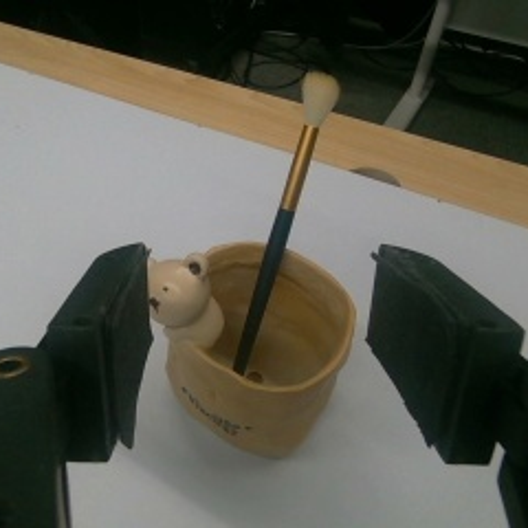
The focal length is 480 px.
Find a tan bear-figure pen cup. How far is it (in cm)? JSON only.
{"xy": [260, 410], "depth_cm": 18.6}
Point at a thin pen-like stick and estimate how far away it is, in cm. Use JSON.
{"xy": [317, 86], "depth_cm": 18.4}
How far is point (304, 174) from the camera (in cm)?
19.5
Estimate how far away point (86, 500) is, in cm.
22.2
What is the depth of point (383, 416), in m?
0.24
